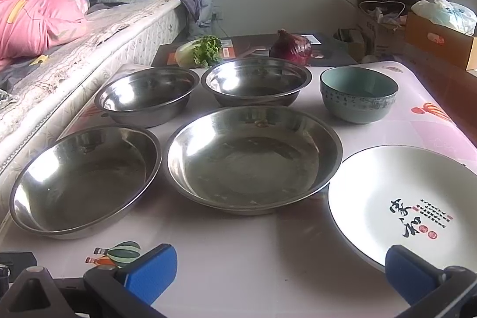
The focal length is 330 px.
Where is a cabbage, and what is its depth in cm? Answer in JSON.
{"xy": [201, 51], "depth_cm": 70.4}
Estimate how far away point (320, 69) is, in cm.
63.8
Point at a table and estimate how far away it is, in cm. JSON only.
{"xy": [275, 290], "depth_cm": 26.1}
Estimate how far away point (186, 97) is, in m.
0.446
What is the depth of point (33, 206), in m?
0.308
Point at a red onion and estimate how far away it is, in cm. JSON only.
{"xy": [291, 45], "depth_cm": 71.6}
